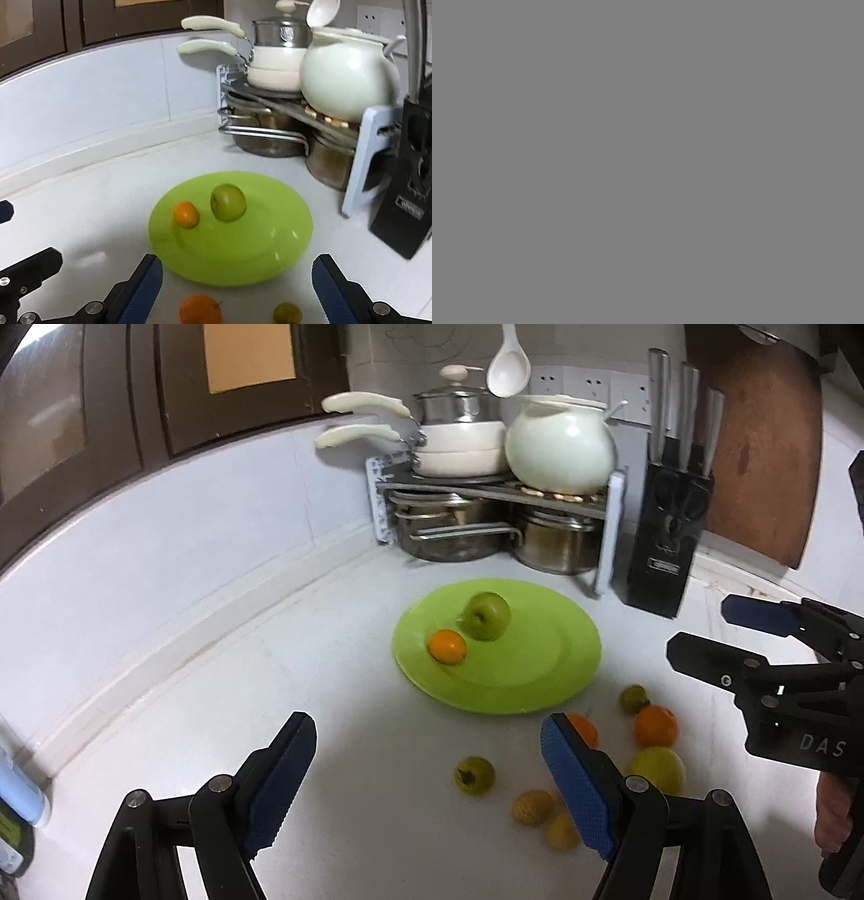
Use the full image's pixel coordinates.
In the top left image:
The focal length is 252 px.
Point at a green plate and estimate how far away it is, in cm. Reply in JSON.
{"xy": [266, 250], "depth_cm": 30.4}
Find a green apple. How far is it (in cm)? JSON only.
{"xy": [229, 202], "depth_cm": 33.0}
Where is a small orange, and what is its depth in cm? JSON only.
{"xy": [186, 214], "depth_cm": 32.9}
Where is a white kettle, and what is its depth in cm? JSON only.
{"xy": [350, 77], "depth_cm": 27.4}
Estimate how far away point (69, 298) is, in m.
0.239
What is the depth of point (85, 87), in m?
0.431
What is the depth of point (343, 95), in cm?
29.1
